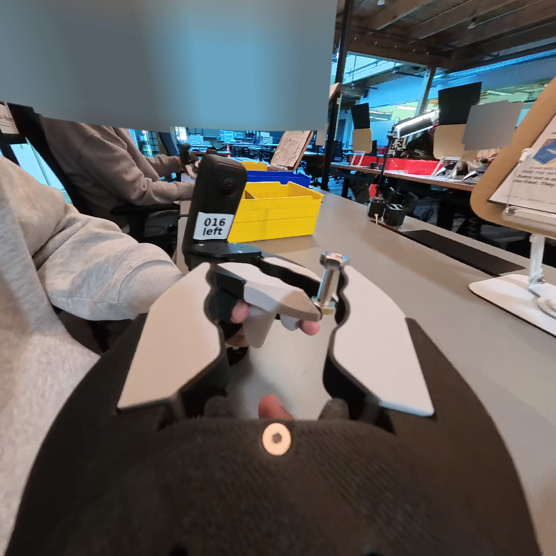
How much is the distance from point (549,318) to point (433,454) (inches)? Answer in JSON.
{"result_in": 18.2}
Estimate how far point (517,195) lies from point (110,290) in the physical scene. Answer in inches. Answer in JSON.
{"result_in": 21.4}
Can you tell how far point (296,145) is from the camera (inches)? Answer in JSON.
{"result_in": 49.0}
what is distance between point (155,378) and point (96,257)
Answer in inches. Answer in JSON.
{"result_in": 11.3}
the depth at point (433,454) (inches)? Answer in JSON.
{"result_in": 2.1}
Estimate depth: point (517,195). Answer in inches. Answer in JSON.
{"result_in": 12.8}
Tell me by how much point (549,318) is farther from the camera than point (155,378). Answer in inches. Answer in JSON.
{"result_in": 10.8}
